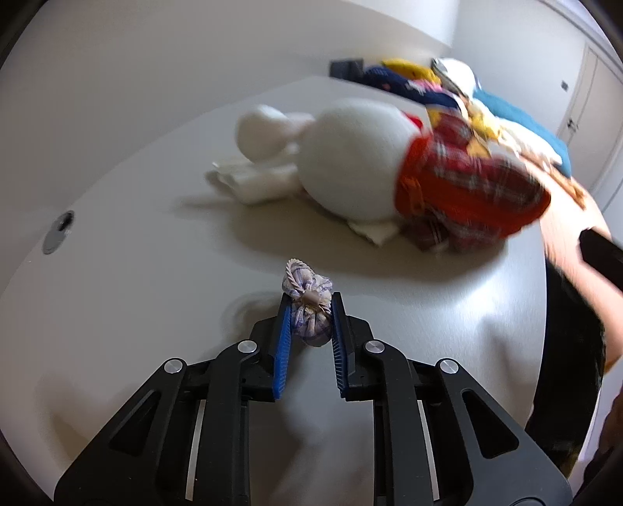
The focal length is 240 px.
Operator: depth of point (167, 192)
In inches, please. Number only.
Robot: 7.8
Operator: Tell me by how much point (328, 88) is farther from the camera than point (430, 337). In inches, please. Number only.
Robot: 10.6
Operator: Distance between point (328, 88) and point (219, 120) please
In inches, please. Number only.
Robot: 9.2
